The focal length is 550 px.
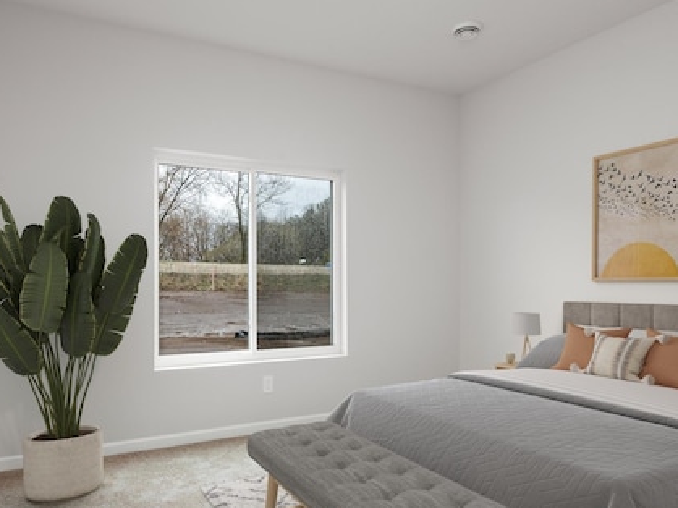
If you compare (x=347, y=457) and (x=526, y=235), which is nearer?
(x=347, y=457)

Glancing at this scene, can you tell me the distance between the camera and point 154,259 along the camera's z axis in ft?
11.8

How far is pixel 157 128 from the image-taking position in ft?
11.8

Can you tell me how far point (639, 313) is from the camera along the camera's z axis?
3.42 meters

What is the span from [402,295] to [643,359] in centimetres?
205

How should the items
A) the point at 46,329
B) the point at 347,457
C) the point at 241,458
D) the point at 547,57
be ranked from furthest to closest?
the point at 547,57 → the point at 241,458 → the point at 46,329 → the point at 347,457

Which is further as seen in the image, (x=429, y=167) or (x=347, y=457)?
(x=429, y=167)

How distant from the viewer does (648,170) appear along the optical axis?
11.3 feet

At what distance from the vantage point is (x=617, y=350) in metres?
2.83

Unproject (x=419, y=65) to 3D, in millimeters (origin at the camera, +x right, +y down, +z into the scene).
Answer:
(603, -1414, 4236)

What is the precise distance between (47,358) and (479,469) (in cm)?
229

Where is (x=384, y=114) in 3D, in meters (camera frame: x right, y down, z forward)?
(0.36, -1.13, 4.52)

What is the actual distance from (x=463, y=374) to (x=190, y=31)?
9.05 ft

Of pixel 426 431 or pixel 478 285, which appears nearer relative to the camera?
pixel 426 431

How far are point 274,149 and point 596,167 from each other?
2206 millimetres

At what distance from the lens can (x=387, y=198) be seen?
14.8 ft

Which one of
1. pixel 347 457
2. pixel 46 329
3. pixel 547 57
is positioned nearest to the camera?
pixel 347 457

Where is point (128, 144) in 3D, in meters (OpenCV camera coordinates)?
(-1.36, -0.70, 3.51)

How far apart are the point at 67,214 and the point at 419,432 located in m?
2.09

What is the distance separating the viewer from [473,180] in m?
4.75

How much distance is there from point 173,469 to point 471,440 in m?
1.90

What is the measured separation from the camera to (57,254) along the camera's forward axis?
2560 millimetres

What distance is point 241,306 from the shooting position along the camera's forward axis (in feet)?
13.2
